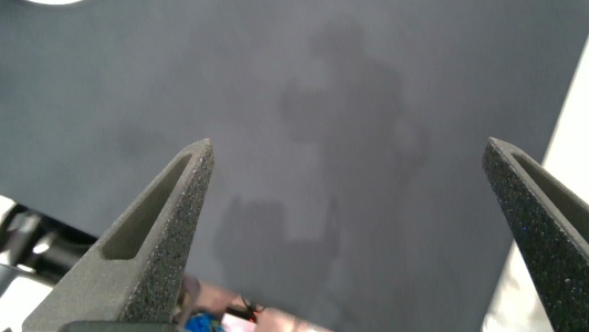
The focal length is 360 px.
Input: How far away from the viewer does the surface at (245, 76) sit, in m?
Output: around 0.385 m
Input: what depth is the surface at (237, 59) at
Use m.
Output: around 0.384 m
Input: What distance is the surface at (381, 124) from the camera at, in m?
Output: around 0.398 m
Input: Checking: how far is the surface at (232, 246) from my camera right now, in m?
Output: around 0.377 m
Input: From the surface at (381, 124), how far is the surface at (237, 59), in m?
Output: around 0.172 m
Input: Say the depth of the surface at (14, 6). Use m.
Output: around 0.366 m
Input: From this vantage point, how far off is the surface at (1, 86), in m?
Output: around 0.361 m
